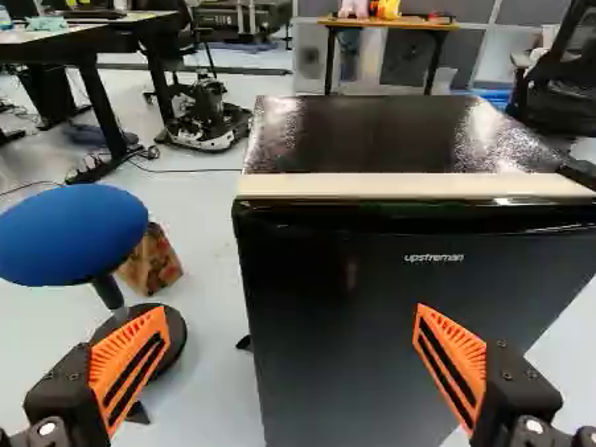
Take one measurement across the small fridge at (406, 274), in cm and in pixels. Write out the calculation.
Actual span ≈ 44.6 cm
Edges: (242, 274), (594, 274)
Span in pixels = 594 - 242 = 352 px
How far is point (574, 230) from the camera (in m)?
0.343
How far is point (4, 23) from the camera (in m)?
1.692
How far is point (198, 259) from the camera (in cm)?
140.9
